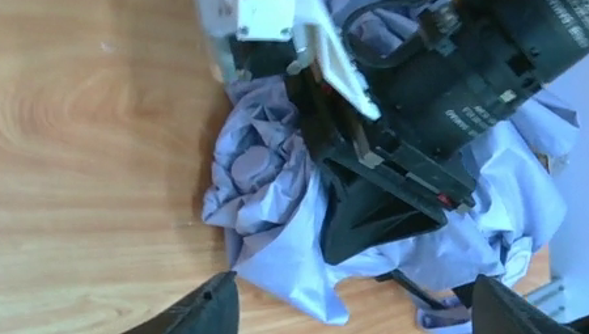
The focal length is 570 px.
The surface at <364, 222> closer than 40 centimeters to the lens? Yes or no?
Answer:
yes
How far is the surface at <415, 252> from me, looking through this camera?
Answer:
about 34.1 centimeters
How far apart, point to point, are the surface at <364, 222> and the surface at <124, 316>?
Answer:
about 12.2 centimeters
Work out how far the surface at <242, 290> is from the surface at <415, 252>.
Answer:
about 10.8 centimeters
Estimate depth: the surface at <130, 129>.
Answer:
about 26.9 centimeters
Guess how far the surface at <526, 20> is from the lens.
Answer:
about 21.4 centimeters
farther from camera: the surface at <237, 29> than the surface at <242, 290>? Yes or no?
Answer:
no
